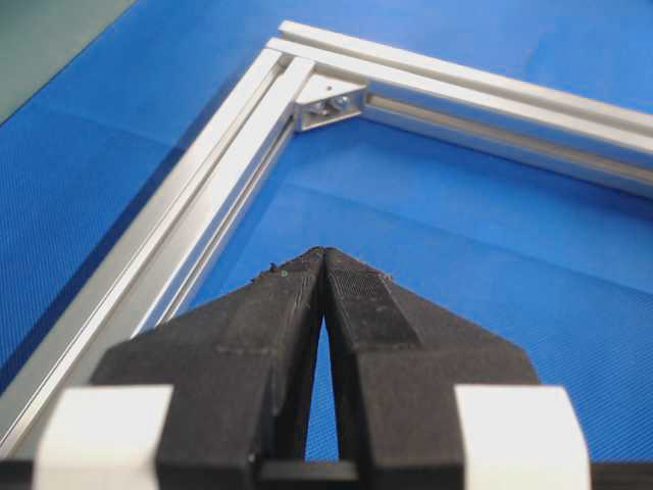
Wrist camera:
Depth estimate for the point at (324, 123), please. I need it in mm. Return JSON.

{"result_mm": 337}

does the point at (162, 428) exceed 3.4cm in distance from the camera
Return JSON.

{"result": true}

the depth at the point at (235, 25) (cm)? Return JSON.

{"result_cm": 40.7}

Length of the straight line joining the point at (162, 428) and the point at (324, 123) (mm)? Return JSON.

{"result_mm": 286}

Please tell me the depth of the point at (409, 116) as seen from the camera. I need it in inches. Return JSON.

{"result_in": 13.4}

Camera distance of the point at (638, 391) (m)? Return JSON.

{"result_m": 0.259}

